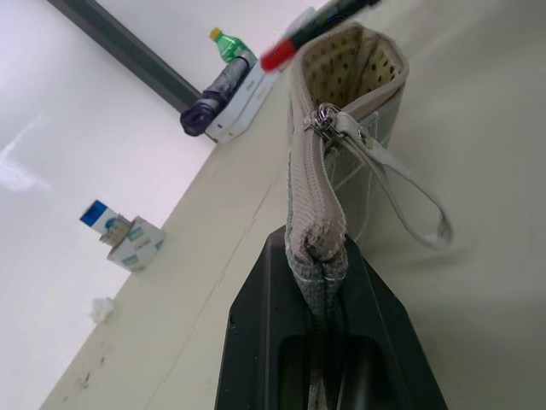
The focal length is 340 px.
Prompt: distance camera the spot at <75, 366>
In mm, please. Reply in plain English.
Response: About 550 millimeters from the camera.

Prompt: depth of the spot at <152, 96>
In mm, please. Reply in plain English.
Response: Close to 819 millimeters.

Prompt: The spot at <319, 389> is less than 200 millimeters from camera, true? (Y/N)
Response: Y

